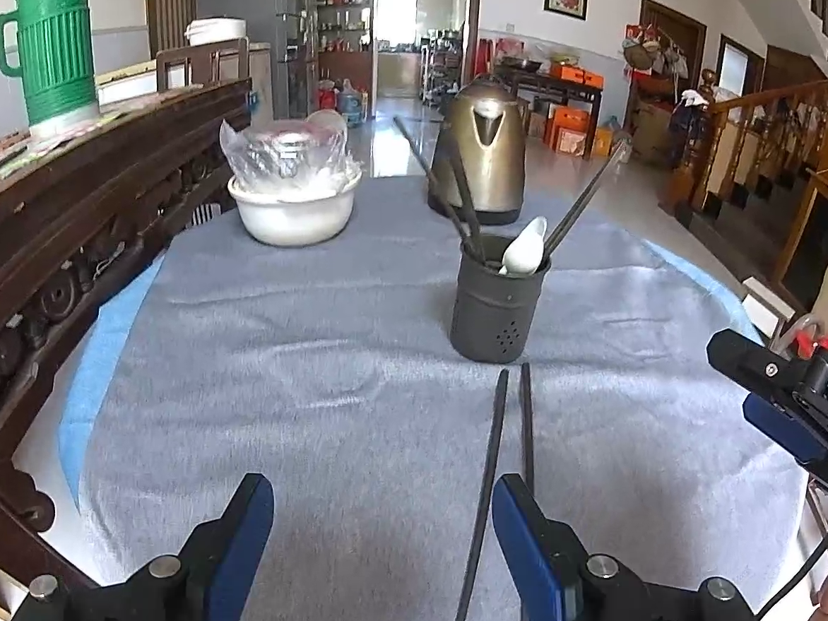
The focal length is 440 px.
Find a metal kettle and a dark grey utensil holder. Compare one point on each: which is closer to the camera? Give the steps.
Metal kettle: pixel (484, 123), depth ≈ 53.4 cm
Dark grey utensil holder: pixel (492, 321), depth ≈ 36.5 cm
Compare the depths: 36.5 < 53.4
Closer: dark grey utensil holder
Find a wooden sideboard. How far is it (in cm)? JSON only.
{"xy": [9, 295], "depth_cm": 29.5}
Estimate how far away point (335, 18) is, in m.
3.34
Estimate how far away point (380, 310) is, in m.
0.46
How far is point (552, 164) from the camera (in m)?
3.19
